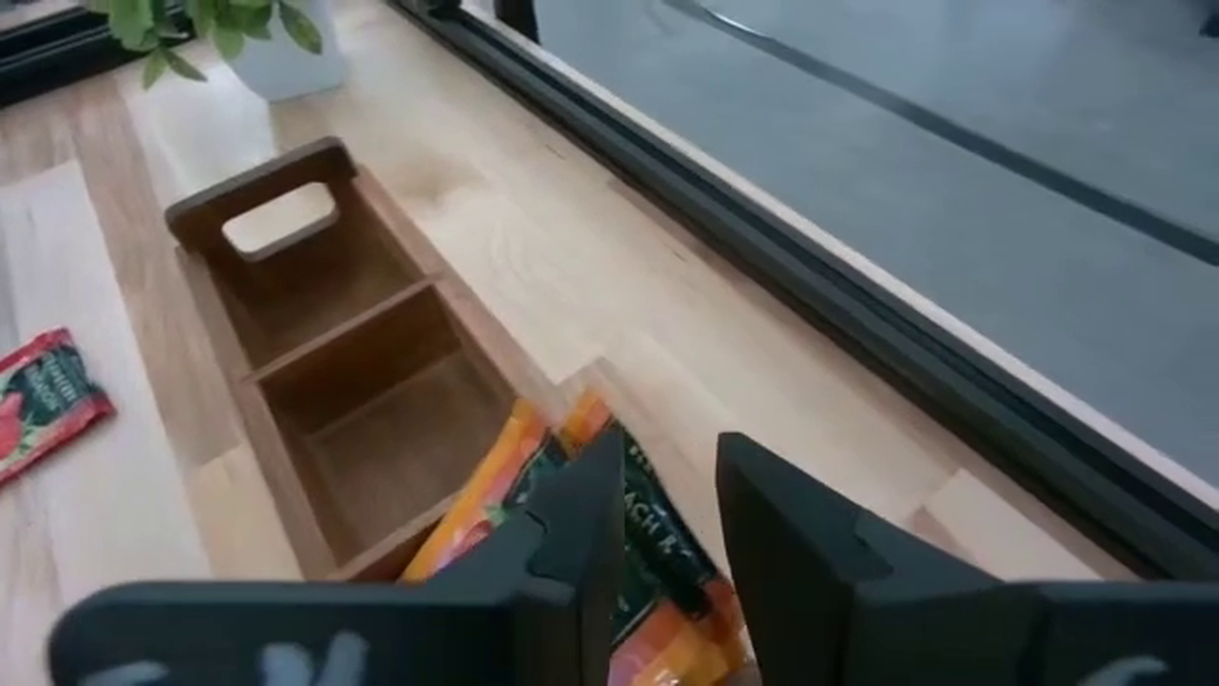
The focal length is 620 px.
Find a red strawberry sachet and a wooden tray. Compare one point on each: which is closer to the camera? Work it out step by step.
Red strawberry sachet: pixel (52, 401), depth ~ 25.0 cm
Wooden tray: pixel (370, 361), depth ~ 21.6 cm
Compare the depths: 21.6 < 25.0
Answer: wooden tray
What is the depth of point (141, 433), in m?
0.242
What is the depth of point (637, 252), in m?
0.281
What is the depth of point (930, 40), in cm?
195.3
